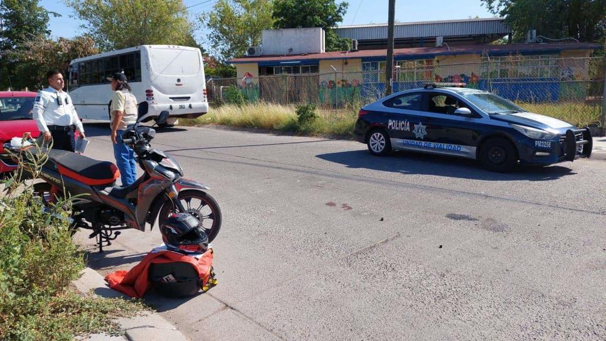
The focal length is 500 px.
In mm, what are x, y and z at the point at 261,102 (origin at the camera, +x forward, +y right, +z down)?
(19719, -1633, -2705)

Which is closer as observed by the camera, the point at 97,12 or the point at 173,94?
the point at 173,94

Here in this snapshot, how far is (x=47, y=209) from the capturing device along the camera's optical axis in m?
5.23

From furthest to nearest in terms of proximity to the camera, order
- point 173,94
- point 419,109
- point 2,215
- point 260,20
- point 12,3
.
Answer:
point 260,20 > point 12,3 > point 173,94 > point 419,109 > point 2,215

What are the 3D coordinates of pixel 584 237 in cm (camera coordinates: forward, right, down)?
(536, 304, 72)

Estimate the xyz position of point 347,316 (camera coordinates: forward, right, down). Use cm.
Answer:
(383, 35, 113)

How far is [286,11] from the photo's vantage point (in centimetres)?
3906

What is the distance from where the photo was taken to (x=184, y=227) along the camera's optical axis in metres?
4.23

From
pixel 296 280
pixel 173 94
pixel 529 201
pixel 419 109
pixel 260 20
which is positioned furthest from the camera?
pixel 260 20

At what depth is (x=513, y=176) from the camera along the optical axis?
27.9ft

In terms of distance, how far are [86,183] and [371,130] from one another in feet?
22.8

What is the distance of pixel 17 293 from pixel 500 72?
21460mm

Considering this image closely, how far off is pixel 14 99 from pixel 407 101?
7923 millimetres

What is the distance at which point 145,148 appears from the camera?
199 inches

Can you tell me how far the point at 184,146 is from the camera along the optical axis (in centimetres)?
1352

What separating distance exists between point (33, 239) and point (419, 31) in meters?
38.5

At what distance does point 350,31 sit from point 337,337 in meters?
40.2

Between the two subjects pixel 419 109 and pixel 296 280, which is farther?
pixel 419 109

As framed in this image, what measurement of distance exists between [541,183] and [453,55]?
20910mm

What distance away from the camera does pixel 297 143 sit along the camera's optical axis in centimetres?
1355

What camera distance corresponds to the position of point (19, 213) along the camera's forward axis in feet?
11.3

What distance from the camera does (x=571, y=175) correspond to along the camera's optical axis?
849 cm

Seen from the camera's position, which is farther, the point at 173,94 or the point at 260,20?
the point at 260,20
